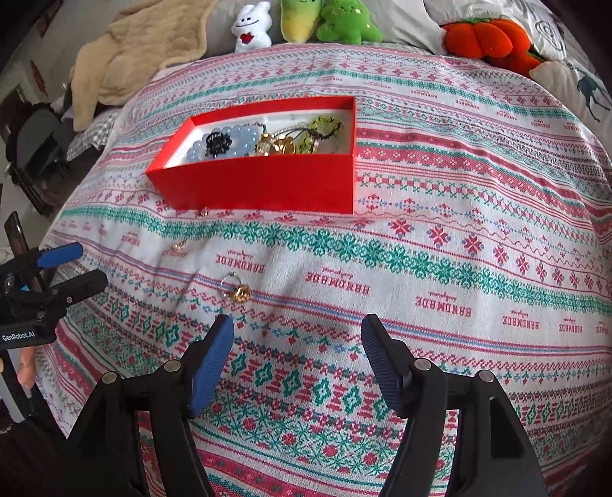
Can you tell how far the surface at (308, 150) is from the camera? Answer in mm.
167

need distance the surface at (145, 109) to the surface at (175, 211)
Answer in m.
0.479

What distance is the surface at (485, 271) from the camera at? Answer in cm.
12.6

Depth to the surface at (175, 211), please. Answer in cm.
21.8

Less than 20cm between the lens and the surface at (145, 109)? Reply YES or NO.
NO

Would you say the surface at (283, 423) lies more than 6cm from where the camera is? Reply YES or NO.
YES

